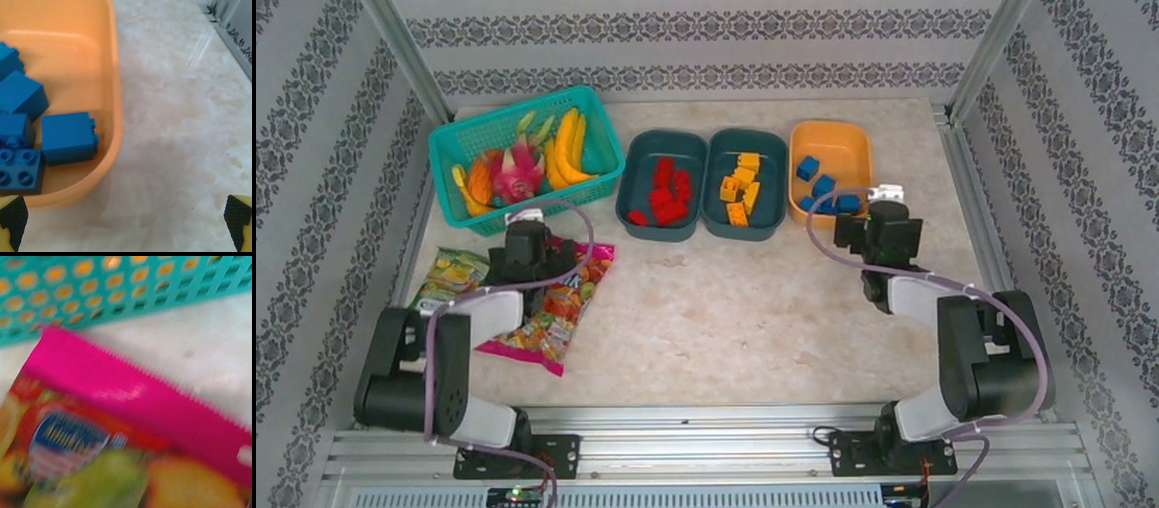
Query: What's the depth of the snack bag at (130, 464) in this frame?
Result: The snack bag at (130, 464) appears at a camera distance of 4.4 in.
Query: Tell me whether the point at (63, 257) is closer to the camera than the point at (149, 364).
Result: Yes
Query: how far is the point at (108, 485) from the snack bag at (130, 464) in real life
Result: The distance separating the snack bag at (130, 464) and the point at (108, 485) is roughly 0.4 in.
